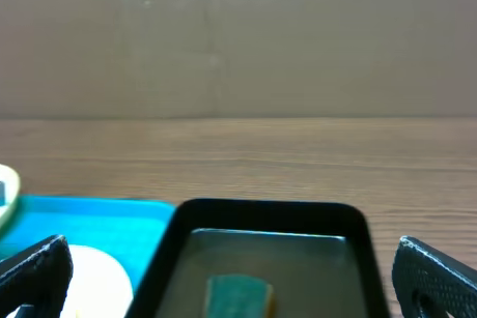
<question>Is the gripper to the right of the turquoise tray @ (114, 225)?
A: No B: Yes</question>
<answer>B: Yes</answer>
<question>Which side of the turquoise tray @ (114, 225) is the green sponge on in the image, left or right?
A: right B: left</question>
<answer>A: right</answer>
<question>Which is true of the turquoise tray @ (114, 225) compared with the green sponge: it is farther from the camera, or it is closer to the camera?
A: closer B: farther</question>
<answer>B: farther</answer>
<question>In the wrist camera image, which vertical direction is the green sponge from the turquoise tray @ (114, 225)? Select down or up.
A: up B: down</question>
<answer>B: down</answer>
